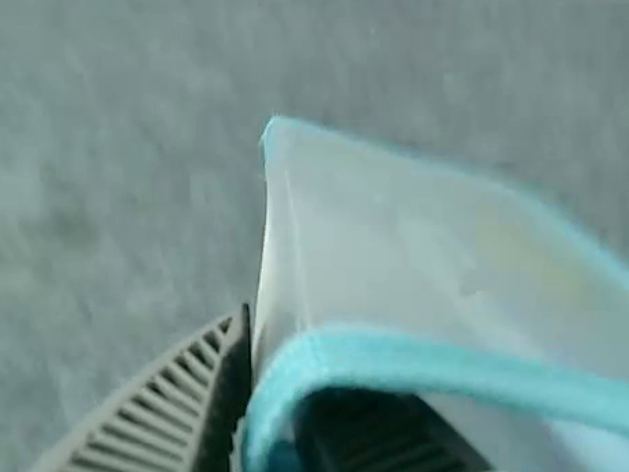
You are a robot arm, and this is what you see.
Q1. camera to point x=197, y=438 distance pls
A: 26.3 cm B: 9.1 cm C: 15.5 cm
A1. B

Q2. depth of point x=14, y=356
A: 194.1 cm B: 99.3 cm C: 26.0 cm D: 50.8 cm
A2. C

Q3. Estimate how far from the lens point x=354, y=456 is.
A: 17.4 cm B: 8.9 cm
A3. B

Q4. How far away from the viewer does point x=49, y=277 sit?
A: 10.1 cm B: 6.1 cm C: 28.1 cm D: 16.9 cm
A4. C

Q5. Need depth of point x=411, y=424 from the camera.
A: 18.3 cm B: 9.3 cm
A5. B

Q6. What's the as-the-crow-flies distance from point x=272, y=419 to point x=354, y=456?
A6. 1.7 cm.

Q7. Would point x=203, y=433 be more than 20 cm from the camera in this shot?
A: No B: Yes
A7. A

